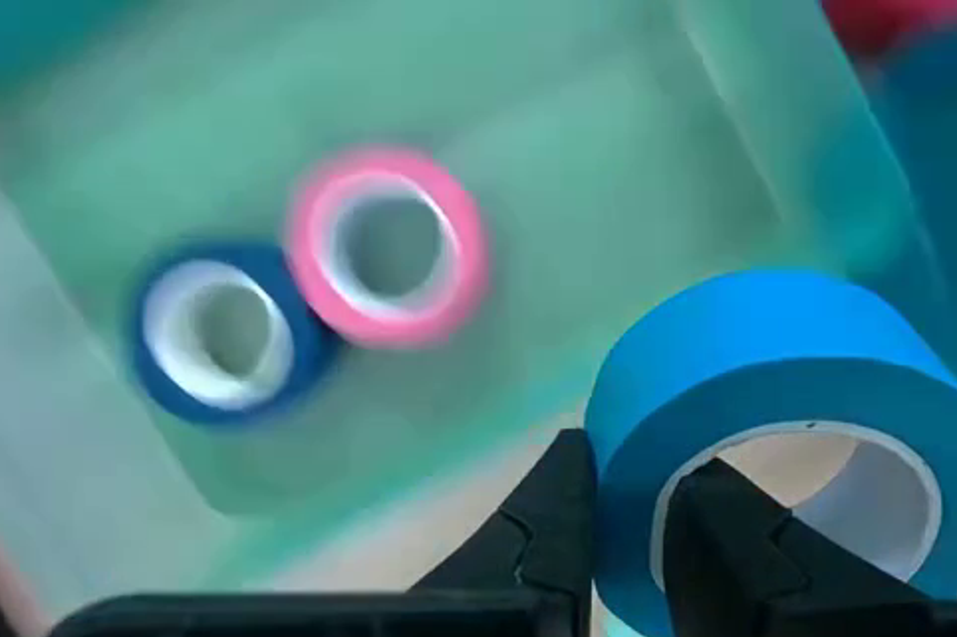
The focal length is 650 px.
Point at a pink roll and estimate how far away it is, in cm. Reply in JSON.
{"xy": [372, 175], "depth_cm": 20.0}
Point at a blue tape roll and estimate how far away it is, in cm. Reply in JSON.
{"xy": [205, 395], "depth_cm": 20.9}
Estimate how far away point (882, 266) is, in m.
0.223
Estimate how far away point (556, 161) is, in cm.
22.2
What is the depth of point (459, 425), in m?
0.236
